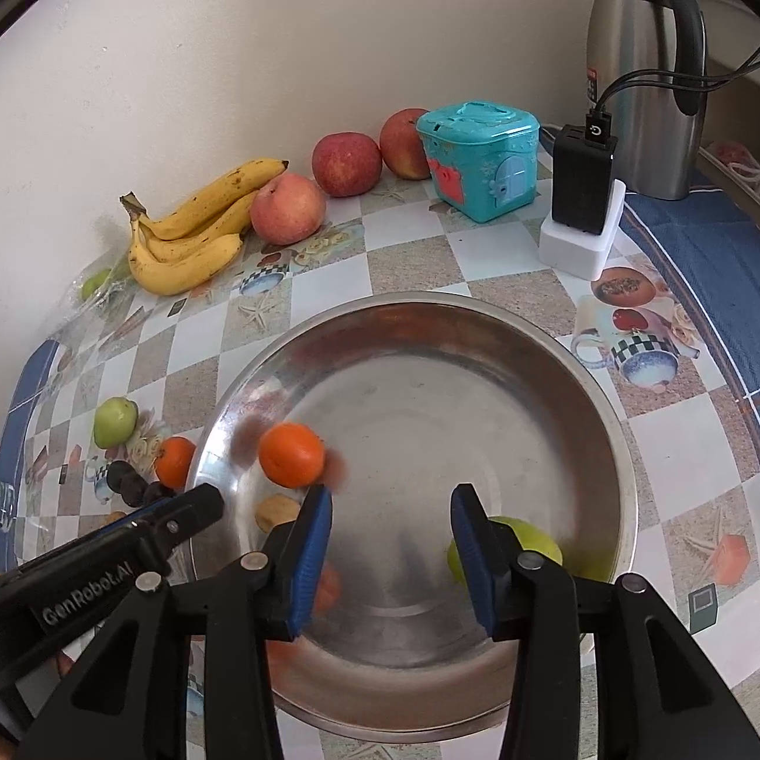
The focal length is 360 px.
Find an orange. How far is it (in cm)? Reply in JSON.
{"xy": [290, 452], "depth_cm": 18.5}
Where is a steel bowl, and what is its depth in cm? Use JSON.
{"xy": [424, 394], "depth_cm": 21.0}
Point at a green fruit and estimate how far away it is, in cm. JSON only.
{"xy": [115, 418], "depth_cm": 24.7}
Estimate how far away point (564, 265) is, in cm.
22.0
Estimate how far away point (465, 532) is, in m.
0.094
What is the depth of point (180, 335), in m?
0.303
